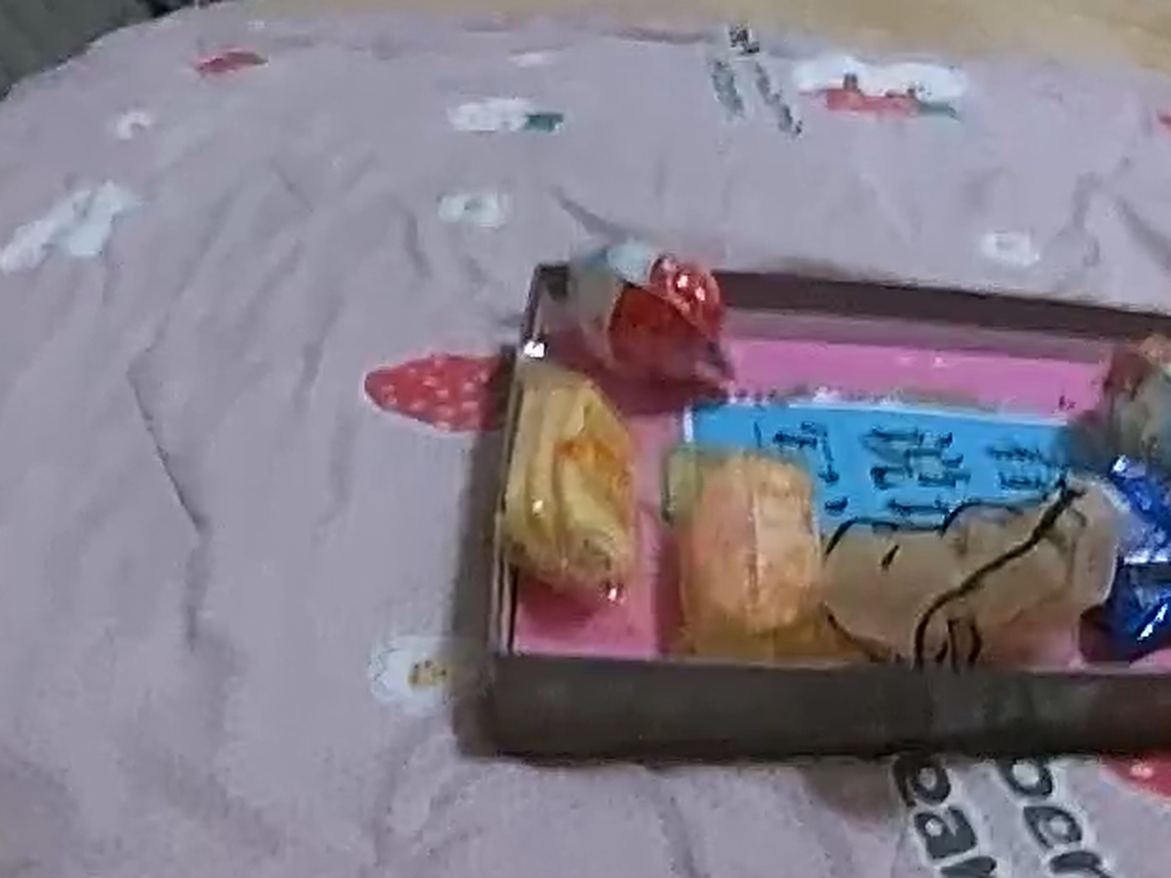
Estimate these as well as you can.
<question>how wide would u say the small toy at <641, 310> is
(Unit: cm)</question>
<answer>5.9 cm</answer>
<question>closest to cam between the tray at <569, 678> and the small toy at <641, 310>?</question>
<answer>the tray</answer>
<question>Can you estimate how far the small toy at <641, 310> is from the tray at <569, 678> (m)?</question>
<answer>0.174 m</answer>
